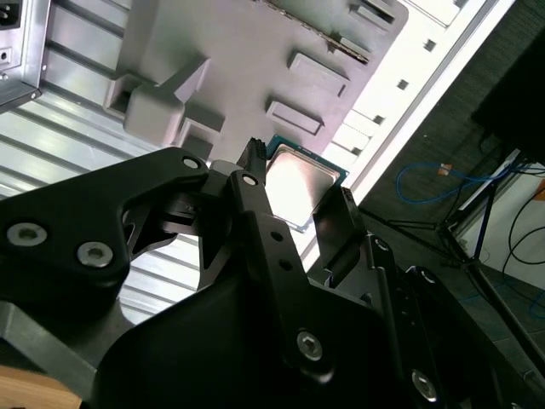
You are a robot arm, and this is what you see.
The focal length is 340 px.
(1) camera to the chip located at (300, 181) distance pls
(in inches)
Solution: 6.2 inches
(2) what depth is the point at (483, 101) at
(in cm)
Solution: 117.3 centimeters
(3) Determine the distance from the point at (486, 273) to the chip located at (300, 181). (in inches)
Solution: 66.6 inches
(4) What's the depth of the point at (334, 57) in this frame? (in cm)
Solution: 30.6 centimeters
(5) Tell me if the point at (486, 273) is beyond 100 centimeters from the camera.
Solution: yes
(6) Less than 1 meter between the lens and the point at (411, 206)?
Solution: no
